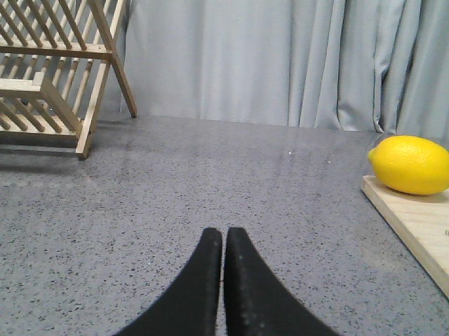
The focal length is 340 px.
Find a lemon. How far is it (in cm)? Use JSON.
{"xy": [410, 164], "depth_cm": 36.4}
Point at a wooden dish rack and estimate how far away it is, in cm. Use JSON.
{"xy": [52, 69], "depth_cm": 56.7}
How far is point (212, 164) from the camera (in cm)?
49.3
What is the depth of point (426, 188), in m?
0.367
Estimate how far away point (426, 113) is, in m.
0.761
